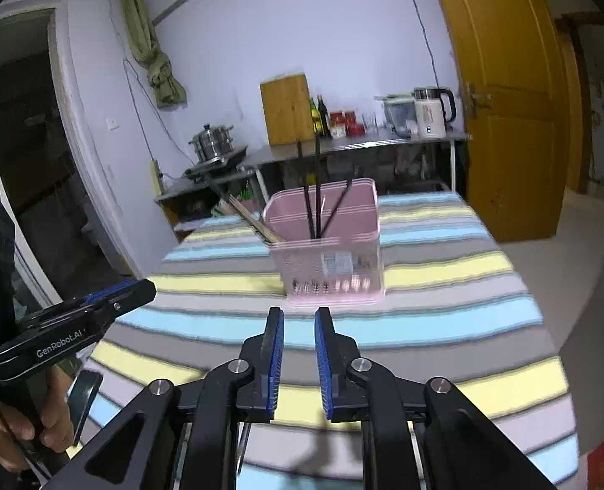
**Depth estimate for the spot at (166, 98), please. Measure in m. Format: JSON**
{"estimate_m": 1.43}

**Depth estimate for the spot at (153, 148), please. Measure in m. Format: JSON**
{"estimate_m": 1.42}

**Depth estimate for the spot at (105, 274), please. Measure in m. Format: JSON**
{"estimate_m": 2.21}

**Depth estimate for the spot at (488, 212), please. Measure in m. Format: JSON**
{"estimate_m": 1.23}

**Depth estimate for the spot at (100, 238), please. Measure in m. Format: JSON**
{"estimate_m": 1.75}

